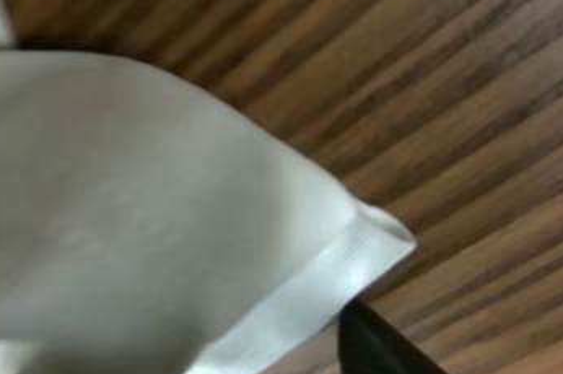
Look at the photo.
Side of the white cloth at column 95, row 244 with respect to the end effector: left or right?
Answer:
For the white cloth at column 95, row 244, it's left.
